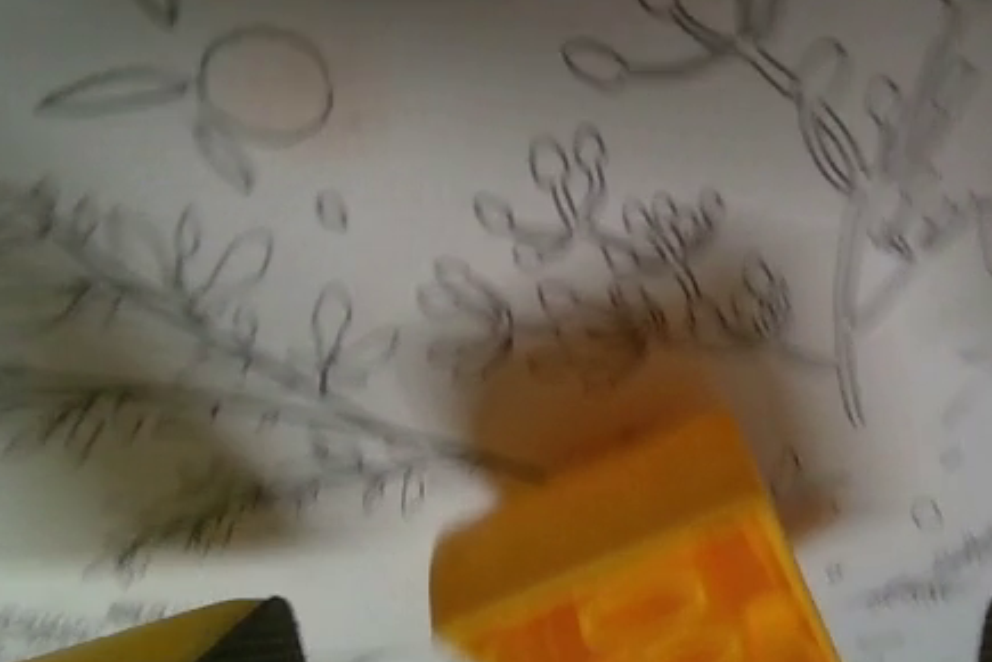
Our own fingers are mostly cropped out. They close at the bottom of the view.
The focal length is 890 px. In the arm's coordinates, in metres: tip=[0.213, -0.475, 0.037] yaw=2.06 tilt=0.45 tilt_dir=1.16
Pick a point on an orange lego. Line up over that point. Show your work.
Orange lego: at (635, 594)
Where the gripper would land: (635, 635)
Error right in the picture ≈ -0.001 m
Error up in the picture ≈ 0.009 m
Picture right, in the arm's axes = (cos(yaw), sin(yaw)) = (cos(2.06), sin(2.06)) = (-0.470, 0.883)
Picture up, in the arm's axes = (-sin(yaw), cos(yaw)) = (-0.883, -0.470)
Move = error right × picture right + error up × picture up = -0.001 × (-0.470, 0.883) + 0.009 × (-0.883, -0.470) = (-0.007, -0.005) m
New position = tip + move = (0.213, -0.475) + (-0.007, -0.005) = (0.206, -0.480) m
Length of the move = √((-0.007)² + (-0.005)²) = 0.009 m
Lined up before the move (within 0.02 m)? 0.009 < 0.02, so yes
